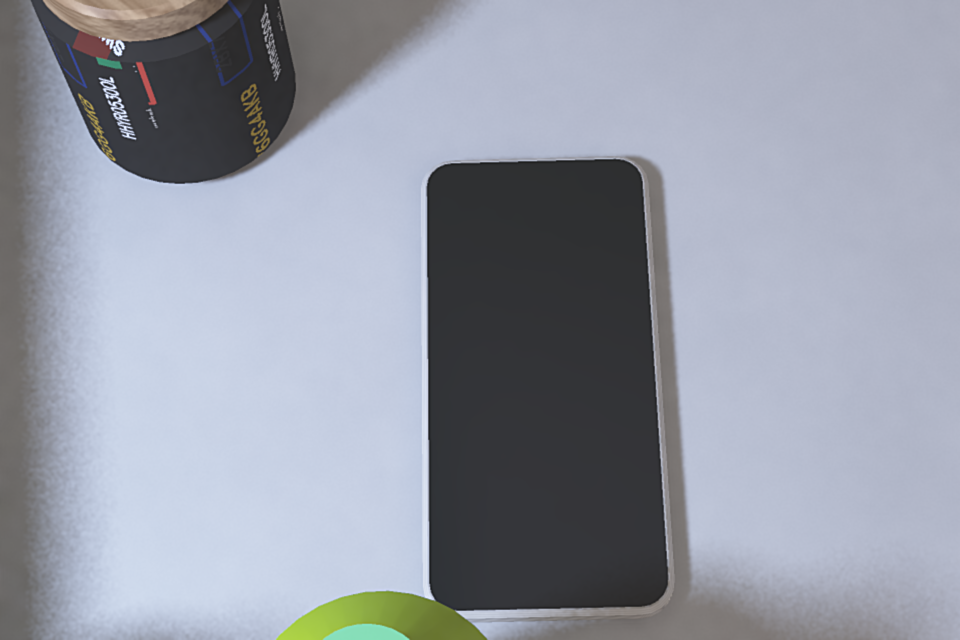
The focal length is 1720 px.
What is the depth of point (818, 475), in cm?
54.5
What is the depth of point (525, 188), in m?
0.580
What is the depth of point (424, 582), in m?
0.526
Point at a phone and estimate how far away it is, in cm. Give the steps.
Position in the image: (542, 392)
Opposite edges: (422, 392), (661, 386)
Size in the image = sqrt((661 - 422)^2 + (392 - 386)^2) = 239 px
True size: about 7.6 cm
Distance = focal length * true size / size in the image = 1720 * 7.6 / 239 = 54.7 cm
